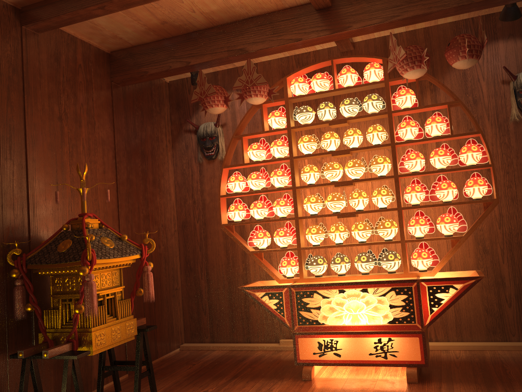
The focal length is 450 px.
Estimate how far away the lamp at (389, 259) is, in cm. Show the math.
Opposite edges: (379, 253), (399, 267)
True span ~ 16.5 cm
Span in pixels = sqrt((399 - 379)**2 + (267 - 253)**2) = 24 px
Distance from the camera = focal length * true span / span in pixels = 450 * 16.5 / 24 = 309.4 cm
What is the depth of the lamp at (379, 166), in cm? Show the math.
Opposite edges: (368, 165), (391, 165)
True span ~ 16.1 cm
Span in pixels = 391 - 368 = 23 px
Distance from the camera = focal length * true span / span in pixels = 450 * 16.1 / 23 = 315.0 cm
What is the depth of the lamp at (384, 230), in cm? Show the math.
Opposite edges: (376, 222), (395, 234)
True span ~ 15.9 cm
Span in pixels = sqrt((395 - 376)**2 + (234 - 222)**2) = 22 px
Distance from the camera = focal length * true span / span in pixels = 450 * 15.9 / 22 = 325.2 cm
